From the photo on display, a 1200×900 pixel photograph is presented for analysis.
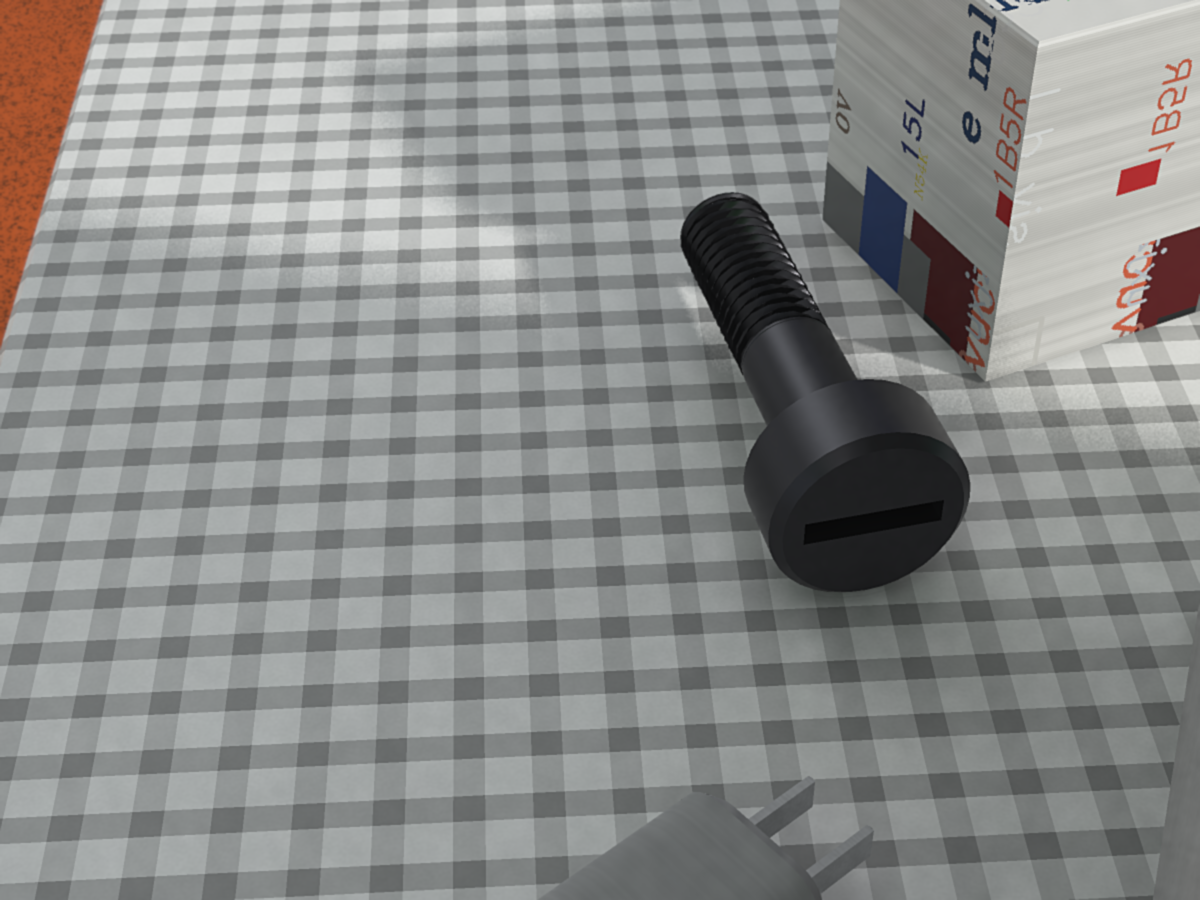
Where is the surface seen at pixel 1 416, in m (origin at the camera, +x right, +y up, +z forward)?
(-0.123, 0.007, 0.396)

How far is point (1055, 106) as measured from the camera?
1.183ft

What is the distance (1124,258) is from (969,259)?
33 mm

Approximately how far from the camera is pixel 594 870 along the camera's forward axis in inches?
11.07

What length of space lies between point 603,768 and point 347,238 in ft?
0.550

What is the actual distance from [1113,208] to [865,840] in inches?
6.06

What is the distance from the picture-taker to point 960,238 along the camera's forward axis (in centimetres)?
39.3

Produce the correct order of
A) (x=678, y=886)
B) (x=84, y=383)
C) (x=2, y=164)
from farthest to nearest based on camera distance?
(x=2, y=164), (x=84, y=383), (x=678, y=886)

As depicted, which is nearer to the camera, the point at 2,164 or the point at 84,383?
the point at 84,383

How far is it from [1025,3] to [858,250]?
86 millimetres

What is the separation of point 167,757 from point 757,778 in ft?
0.328

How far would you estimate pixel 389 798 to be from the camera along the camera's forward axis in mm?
320

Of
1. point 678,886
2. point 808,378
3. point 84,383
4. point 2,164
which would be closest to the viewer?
point 678,886

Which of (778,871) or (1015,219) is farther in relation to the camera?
(1015,219)

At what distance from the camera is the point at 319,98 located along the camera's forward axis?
49.1 centimetres

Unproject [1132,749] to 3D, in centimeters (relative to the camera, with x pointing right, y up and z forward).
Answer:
(9.0, -5.1, 32.7)

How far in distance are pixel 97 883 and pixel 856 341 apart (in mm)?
195

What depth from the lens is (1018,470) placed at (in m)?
0.381

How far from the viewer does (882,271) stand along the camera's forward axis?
16.81 inches

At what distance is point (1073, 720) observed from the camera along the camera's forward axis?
331 mm

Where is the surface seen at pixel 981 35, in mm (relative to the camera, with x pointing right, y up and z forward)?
(72, 79, 365)

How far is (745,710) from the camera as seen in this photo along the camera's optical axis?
33.4 cm

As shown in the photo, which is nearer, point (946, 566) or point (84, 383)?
point (946, 566)
